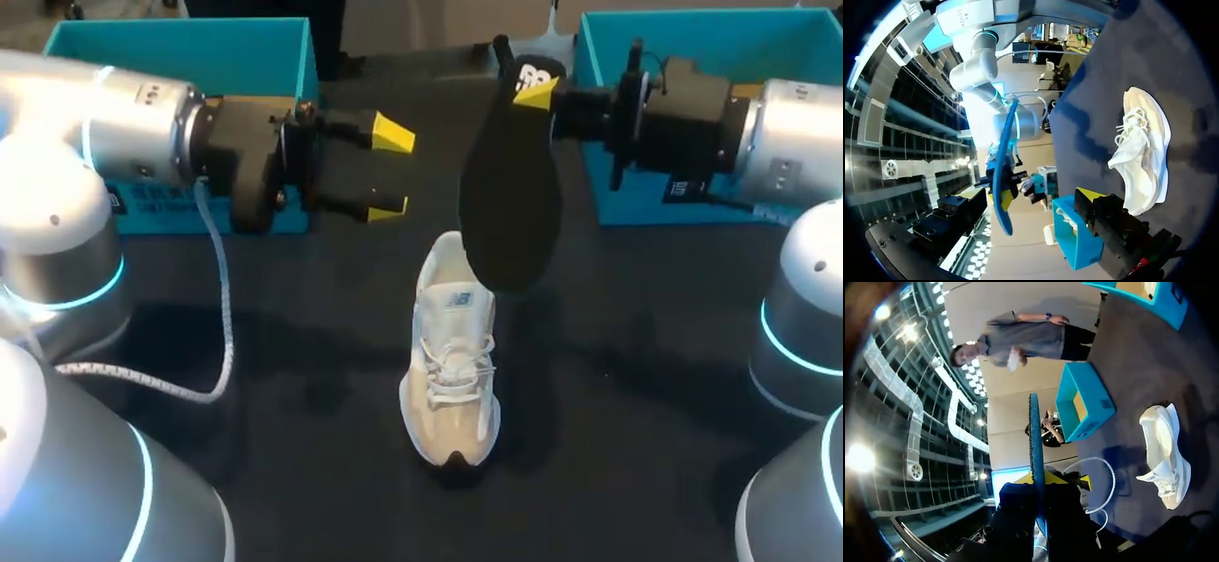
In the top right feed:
Prompt: depth from camera for the point at <1109, 50>
Response: Roughly 0.26 meters from the viewpoint.

Prompt: Taking depth into account, what's the distance between the point at <965, 131> and the point at <1041, 232>?
Response: Just about 6.29 meters.

Prompt: Identify the one closer to the camera: the point at <1056, 187> or the point at <1067, 225>.
Response: The point at <1067, 225> is closer.

